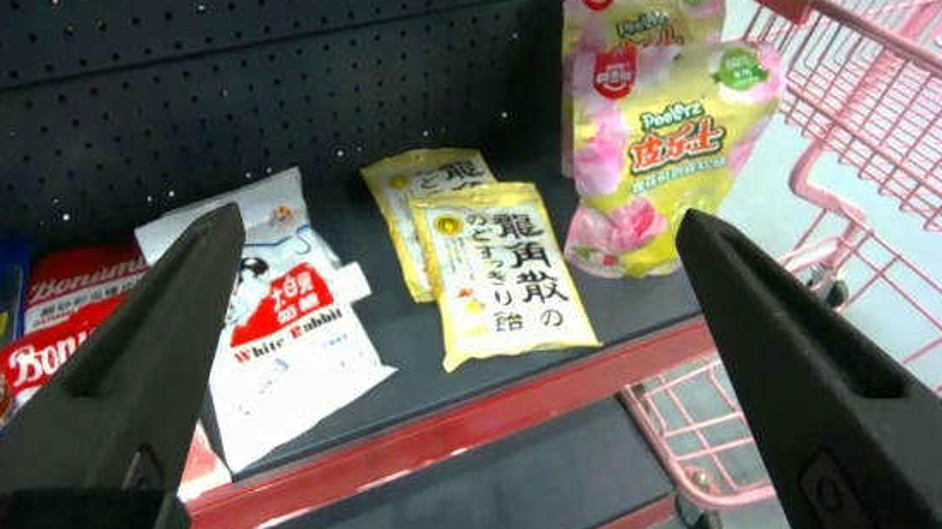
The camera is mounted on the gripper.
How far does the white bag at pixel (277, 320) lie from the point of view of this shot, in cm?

44 cm

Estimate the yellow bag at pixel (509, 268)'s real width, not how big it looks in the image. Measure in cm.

12 cm

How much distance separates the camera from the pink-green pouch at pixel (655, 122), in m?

0.44 m

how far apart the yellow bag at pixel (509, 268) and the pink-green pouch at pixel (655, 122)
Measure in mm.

166 mm

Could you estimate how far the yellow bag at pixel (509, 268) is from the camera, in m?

0.49 m

